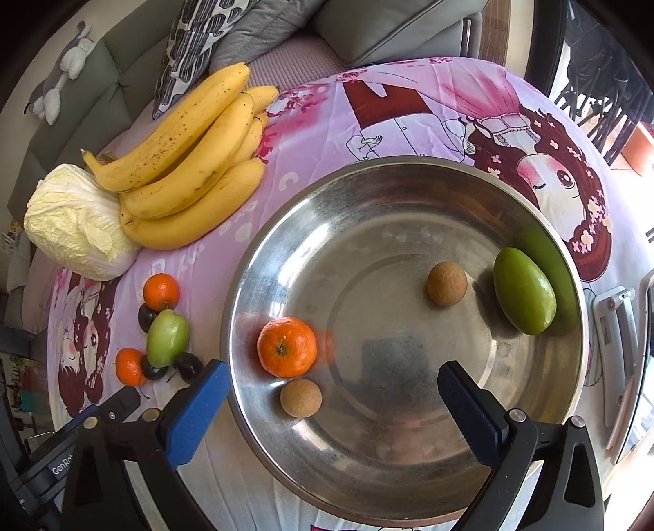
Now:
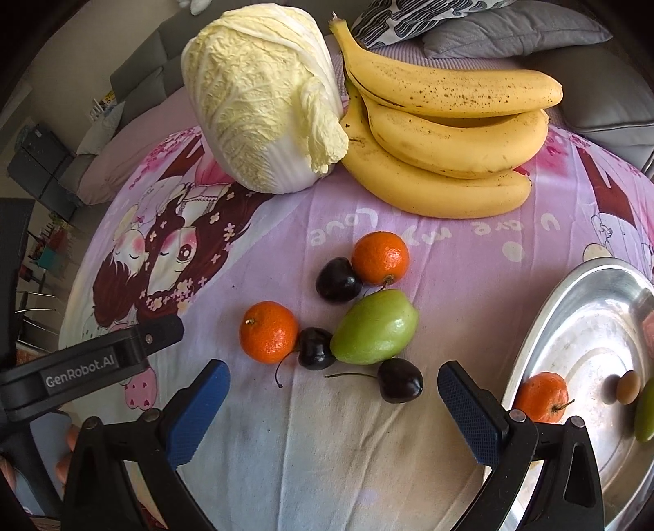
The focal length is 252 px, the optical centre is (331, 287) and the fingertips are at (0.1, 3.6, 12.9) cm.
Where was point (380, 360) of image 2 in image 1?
[170, 360]
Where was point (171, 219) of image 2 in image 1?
[81, 320]
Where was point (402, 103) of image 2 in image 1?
[131, 187]
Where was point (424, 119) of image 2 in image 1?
[149, 184]
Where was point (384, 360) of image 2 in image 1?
[173, 358]
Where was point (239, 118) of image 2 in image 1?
[64, 253]
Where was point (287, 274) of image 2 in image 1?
[134, 326]
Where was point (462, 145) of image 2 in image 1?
[170, 187]
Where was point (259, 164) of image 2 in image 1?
[92, 268]
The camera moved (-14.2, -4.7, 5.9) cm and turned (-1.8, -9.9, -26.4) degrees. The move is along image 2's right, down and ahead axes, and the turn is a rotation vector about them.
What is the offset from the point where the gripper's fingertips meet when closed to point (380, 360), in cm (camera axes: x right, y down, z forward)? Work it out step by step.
Match in image 1: (170, 360)
Lens distortion: too large to triangulate
Depth by eye ~ 13.7 cm
Right of the camera ~ 2.8 cm
Down from the camera ~ 4.2 cm
From the fingertips = (right, down, depth) - fingertips = (2.8, 4.2, 13.7) - (0.1, 3.6, 12.9) = (2.7, 0.6, 0.8) cm
Is that point where the fingertips would close? maybe
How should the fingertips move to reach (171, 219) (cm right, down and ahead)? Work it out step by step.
Match in image 1: (81, 320)
Lens distortion: too large to triangulate
Depth by eye ~ 25.7 cm
Right of the camera ~ -19.7 cm
Down from the camera ~ -8.5 cm
From the fingertips = (right, down, depth) - fingertips = (-19.7, -8.5, 25.7) - (0.1, 3.6, 12.9) = (-19.8, -12.1, 12.8) cm
Is that point where the fingertips would close? no
